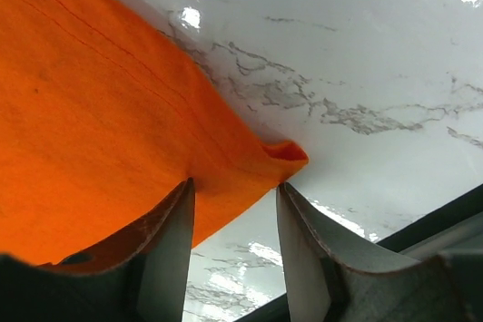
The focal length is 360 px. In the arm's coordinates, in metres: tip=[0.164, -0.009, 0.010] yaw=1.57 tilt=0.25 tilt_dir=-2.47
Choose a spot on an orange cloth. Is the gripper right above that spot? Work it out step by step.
Orange cloth: pixel (82, 115)
Going straight down, the gripper lands at: (234, 188)
Offset right in the picture: about -0.059 m
Offset up in the picture: about 0.031 m
Picture right, in the arm's axes = (cos(yaw), sin(yaw)) = (cos(1.57), sin(1.57)) = (0.001, 1.000)
Picture up, in the arm's axes = (-sin(yaw), cos(yaw)) = (-1.000, 0.001)
Move = offset right * picture right + offset up * picture up = -0.059 * (0.001, 1.000) + 0.031 * (-1.000, 0.001) = (-0.031, -0.059) m
New position = tip + move = (0.164, -0.009) + (-0.031, -0.059) = (0.133, -0.068) m
Length of the move = sqrt((-0.031)^2 + (-0.059)^2) = 0.067 m
Lined up (within 0.02 m)? 0.067 >= 0.02, so no
